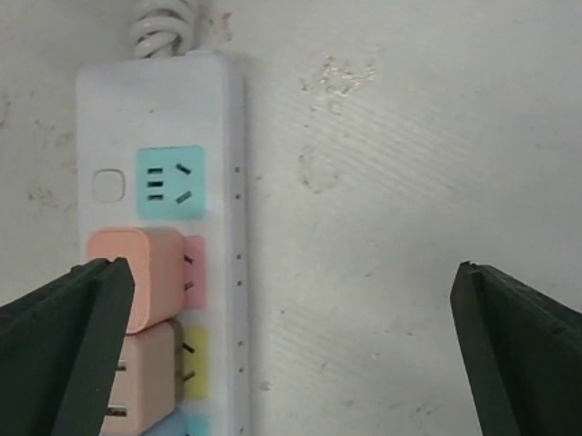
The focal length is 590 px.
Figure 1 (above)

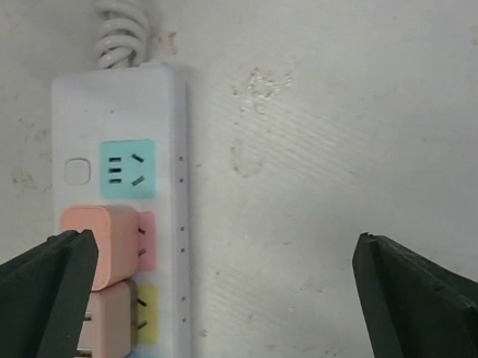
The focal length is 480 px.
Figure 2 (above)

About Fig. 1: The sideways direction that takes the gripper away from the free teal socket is right.
